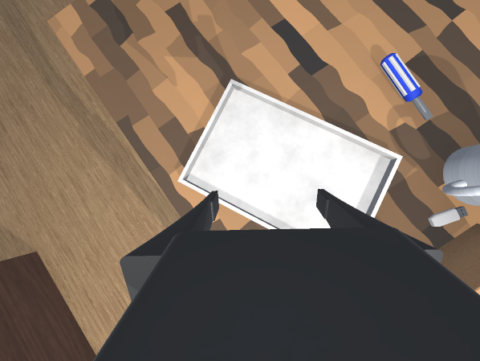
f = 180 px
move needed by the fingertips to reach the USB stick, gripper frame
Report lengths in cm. 23.9 to the right, 6.4 down and 7.4 forward
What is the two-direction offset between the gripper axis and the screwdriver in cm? 19.1 to the right and 10.1 up
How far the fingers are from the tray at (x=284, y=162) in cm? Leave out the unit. 12.5
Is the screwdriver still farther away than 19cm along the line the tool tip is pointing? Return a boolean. False
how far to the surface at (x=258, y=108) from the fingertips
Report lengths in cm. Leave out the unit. 17.0
